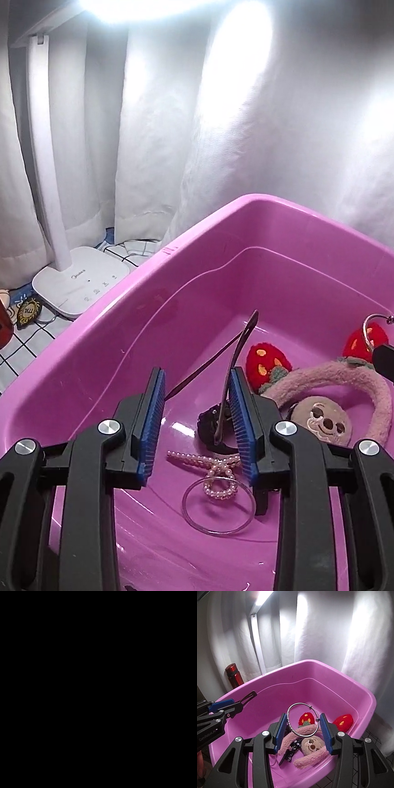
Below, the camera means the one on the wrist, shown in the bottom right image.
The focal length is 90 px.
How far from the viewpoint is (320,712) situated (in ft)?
1.137

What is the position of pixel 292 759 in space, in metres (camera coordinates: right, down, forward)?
(-0.013, 0.212, 0.228)

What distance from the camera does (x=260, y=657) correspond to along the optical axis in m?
0.441

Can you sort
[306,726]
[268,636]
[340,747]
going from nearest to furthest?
1. [340,747]
2. [306,726]
3. [268,636]

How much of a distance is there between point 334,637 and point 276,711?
12.91 inches

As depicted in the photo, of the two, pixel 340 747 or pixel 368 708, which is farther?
pixel 368 708

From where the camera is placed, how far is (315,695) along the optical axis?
0.342 metres

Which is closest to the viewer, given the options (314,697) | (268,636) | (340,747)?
(340,747)

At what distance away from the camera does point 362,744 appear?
55 mm

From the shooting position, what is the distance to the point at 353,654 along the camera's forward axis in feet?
0.616

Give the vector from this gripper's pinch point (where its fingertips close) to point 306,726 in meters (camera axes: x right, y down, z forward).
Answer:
(0.022, 0.073, 0.146)

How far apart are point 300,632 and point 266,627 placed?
0.785ft

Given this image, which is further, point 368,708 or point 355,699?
point 355,699

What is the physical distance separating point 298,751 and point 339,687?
23.1 centimetres

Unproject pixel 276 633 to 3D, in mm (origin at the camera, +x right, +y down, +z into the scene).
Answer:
(-114, -314, 454)

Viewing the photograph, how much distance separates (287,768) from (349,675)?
33.0 centimetres

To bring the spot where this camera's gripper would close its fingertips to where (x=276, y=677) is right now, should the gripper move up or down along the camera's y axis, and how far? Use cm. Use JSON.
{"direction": "up", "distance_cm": 7.8}

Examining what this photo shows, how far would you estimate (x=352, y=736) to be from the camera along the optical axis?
4.04 inches

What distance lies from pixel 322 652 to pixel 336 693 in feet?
0.541

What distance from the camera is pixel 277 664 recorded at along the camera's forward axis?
55.8 centimetres

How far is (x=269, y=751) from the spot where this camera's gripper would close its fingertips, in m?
0.073

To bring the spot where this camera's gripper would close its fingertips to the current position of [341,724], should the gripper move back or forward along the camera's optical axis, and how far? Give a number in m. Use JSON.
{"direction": "forward", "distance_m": 0.081}

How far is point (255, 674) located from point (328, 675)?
42.3cm

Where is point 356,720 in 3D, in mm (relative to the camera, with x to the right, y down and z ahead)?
(152, 77, 189)

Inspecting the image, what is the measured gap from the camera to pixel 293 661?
0.504 metres

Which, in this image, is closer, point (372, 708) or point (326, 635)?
point (372, 708)

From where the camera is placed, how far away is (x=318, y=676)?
0.297 m
